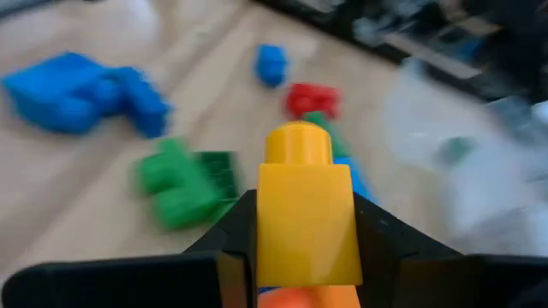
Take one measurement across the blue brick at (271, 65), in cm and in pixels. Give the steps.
Physical span ≈ 4.1 cm
Edges: (255, 64), (285, 67)
Apparent span = √((285 − 255)² + (67 − 64)²) = 30 px
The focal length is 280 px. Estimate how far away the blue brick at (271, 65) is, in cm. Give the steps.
Depth = focal length × physical span ÷ apparent span = 280 × 4.1 ÷ 30 = 38.3 cm
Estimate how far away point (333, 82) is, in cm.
43.3
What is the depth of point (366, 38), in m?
0.56
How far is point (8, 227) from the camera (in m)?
0.17
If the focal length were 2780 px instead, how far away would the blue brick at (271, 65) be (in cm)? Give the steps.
Depth = focal length × physical span ÷ apparent span = 2780 × 4.1 ÷ 30 = 379.9 cm
